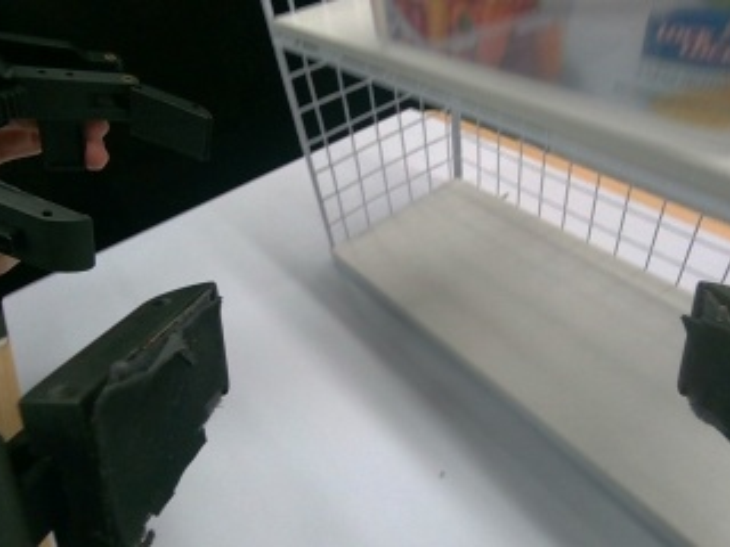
1. Hey, which is nearer the camera, the container near (x=658, y=58) or the point at (x=420, y=397)?
the container near (x=658, y=58)
2. The point at (x=329, y=174) is how far from the camera, in cm?
56.2 cm
3. How far is the container near (x=658, y=58) from the point at (x=566, y=46), in cm?
3.2 cm
